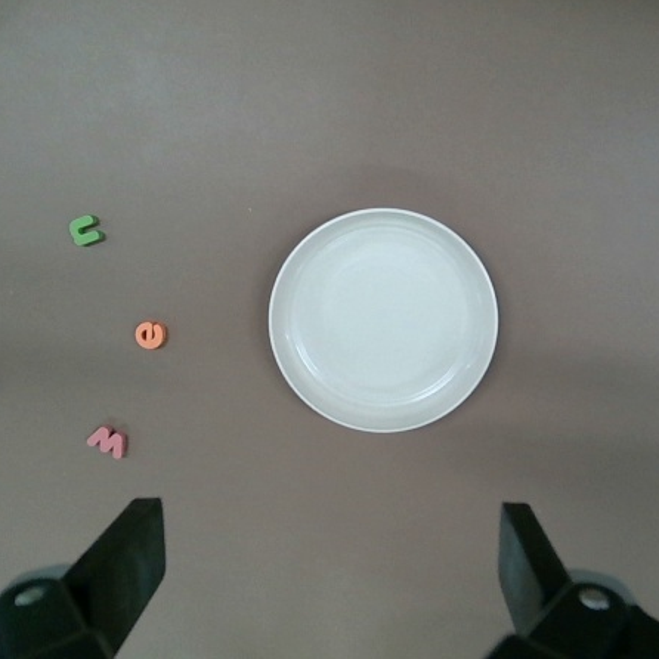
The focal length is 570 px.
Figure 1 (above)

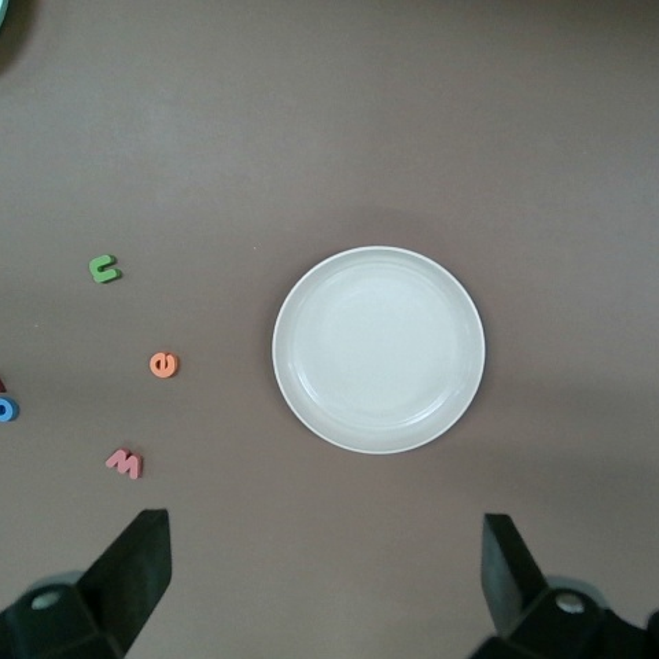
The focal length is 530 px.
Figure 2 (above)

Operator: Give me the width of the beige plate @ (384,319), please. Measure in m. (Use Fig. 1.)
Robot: 0.200 m
